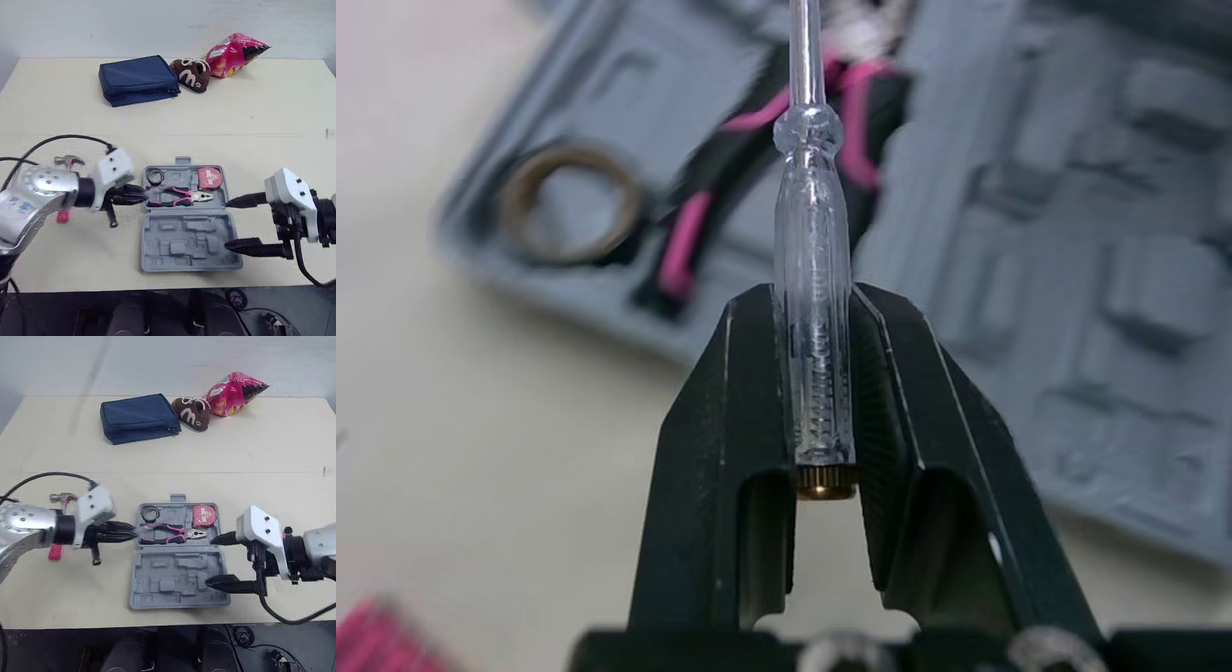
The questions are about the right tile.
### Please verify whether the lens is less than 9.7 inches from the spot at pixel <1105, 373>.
Yes

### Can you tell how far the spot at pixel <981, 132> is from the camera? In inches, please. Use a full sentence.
The camera is separated from the spot at pixel <981, 132> by 7.2 inches.

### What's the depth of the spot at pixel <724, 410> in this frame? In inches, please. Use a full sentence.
The spot at pixel <724, 410> lies at roughly 2.5 inches from the camera.

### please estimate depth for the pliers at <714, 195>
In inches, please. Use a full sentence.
Measured from the camera, the pliers at <714, 195> is 6.8 inches away.

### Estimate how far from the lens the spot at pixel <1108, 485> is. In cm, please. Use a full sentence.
The spot at pixel <1108, 485> has a depth from the camera of 14.5 centimetres.

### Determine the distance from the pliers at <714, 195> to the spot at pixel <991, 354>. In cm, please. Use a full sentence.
The actual distance between the pliers at <714, 195> and the spot at pixel <991, 354> is close to 9.7 centimetres.

